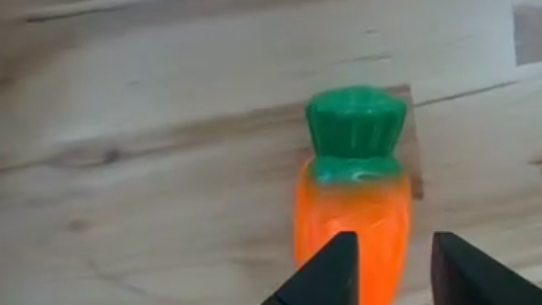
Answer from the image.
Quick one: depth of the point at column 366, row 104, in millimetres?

168mm, roughly.

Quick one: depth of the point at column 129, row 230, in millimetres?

209mm, roughly.

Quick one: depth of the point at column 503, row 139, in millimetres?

192mm, roughly.

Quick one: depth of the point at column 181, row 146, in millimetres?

200mm, roughly.

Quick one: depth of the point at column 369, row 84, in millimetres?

190mm, roughly.

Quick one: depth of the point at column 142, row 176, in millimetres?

203mm, roughly.

